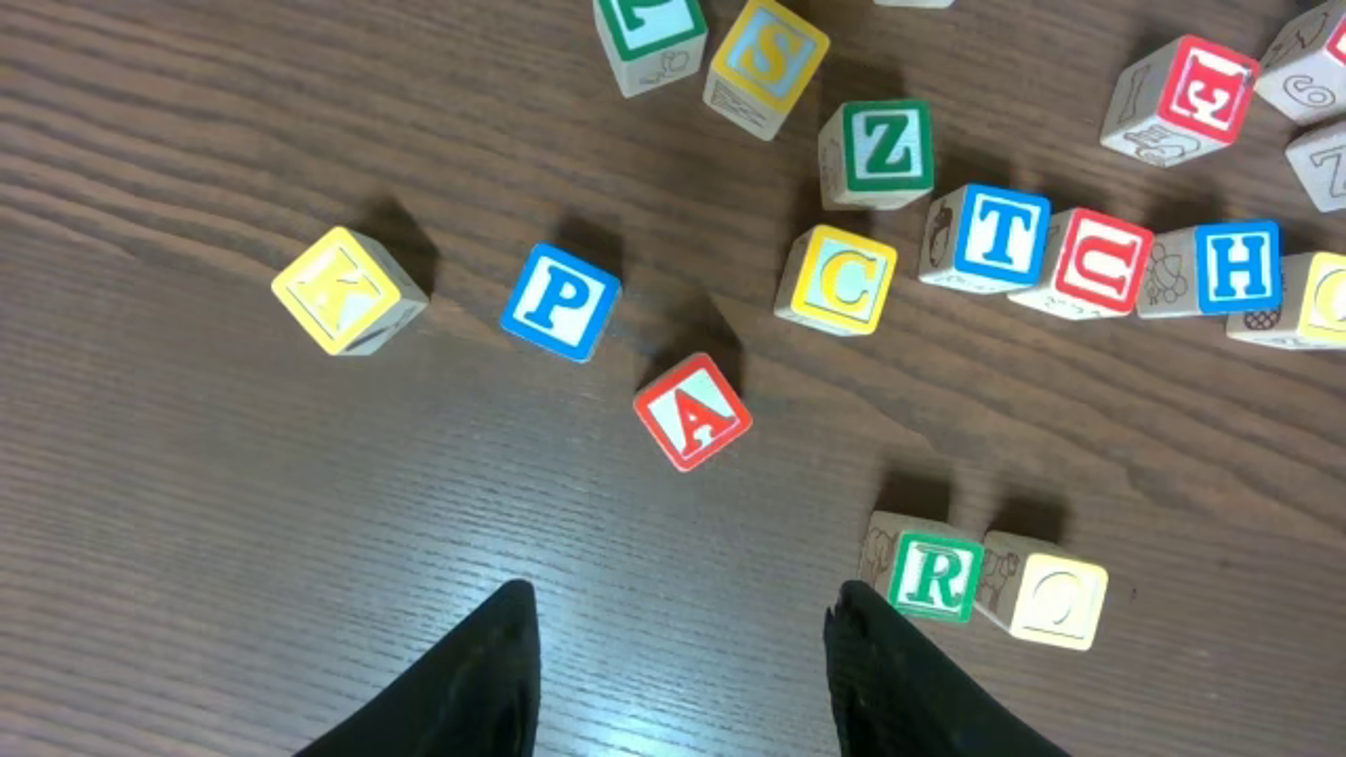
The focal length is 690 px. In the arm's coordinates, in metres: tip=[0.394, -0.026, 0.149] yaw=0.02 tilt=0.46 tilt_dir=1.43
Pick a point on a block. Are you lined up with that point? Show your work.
Block: at (348, 293)
Where the gripper would land: (640, 468)
Error right in the picture: about -0.094 m
Error up in the picture: about 0.060 m
Picture right, in the arm's axes = (cos(yaw), sin(yaw)) = (cos(0.02), sin(0.02)) = (1.000, 0.020)
Picture up, in the arm's axes = (-sin(yaw), cos(yaw)) = (-0.020, 1.000)
Move = error right * picture right + error up * picture up = -0.094 * (1.000, 0.020) + 0.060 * (-0.020, 1.000) = (-0.095, 0.058) m
Goal = tip + move = (0.394, -0.026) + (-0.095, 0.058) = (0.299, 0.032) m
Length of the move = sqrt((-0.095)^2 + 0.058^2) = 0.111 m
Lined up (within 0.02 m)? 0.111 >= 0.02, so no
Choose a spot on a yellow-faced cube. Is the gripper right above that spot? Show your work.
Yellow-faced cube: at (1039, 589)
Where the gripper would land: (640, 468)
Error right in the picture: about 0.134 m
Error up in the picture: about -0.038 m
Picture right, in the arm's axes = (cos(yaw), sin(yaw)) = (cos(0.02), sin(0.02)) = (1.000, 0.020)
Picture up, in the arm's axes = (-sin(yaw), cos(yaw)) = (-0.020, 1.000)
Move = error right * picture right + error up * picture up = 0.134 * (1.000, 0.020) + (-0.038) * (-0.020, 1.000) = (0.135, -0.035) m
Goal = tip + move = (0.394, -0.026) + (0.135, -0.035) = (0.529, -0.061) m
Length of the move = sqrt(0.135^2 + (-0.035)^2) = 0.139 m
Lined up (within 0.02 m)? 0.139 >= 0.02, so no
